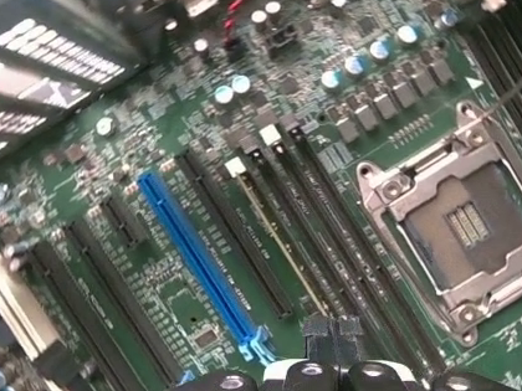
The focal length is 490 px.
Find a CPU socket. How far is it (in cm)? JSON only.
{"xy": [464, 215], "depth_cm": 23.3}
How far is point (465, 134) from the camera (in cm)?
22.9
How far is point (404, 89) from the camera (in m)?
0.226
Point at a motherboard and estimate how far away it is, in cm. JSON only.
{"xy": [342, 144], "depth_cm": 23.3}
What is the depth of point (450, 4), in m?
0.232
